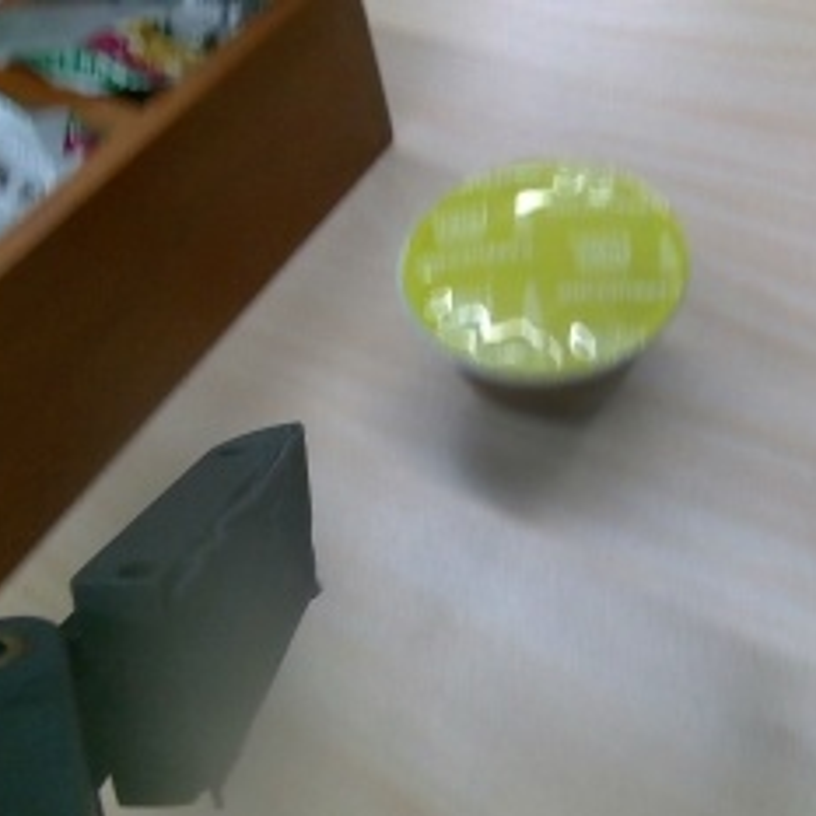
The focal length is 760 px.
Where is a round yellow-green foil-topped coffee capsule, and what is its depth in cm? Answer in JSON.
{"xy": [544, 253], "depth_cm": 14.0}
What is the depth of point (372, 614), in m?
0.15
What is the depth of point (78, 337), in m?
0.15
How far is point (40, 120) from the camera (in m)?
0.15
